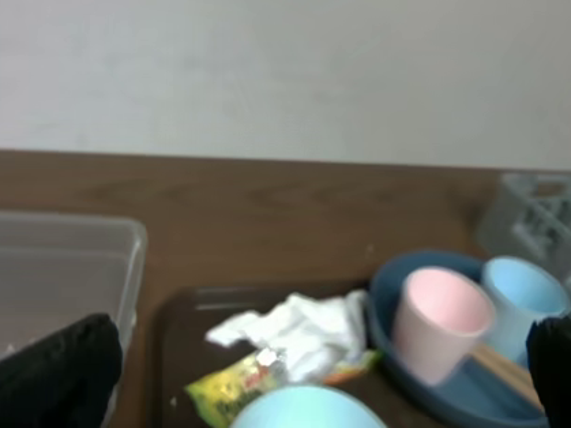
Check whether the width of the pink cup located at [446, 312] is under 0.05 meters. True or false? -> False.
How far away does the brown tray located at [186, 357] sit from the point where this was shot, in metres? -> 0.374 meters.
